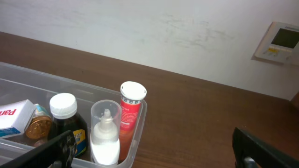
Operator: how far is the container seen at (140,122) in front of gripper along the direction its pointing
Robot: 9.3 cm
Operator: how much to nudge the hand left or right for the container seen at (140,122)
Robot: 1.1 cm to the left
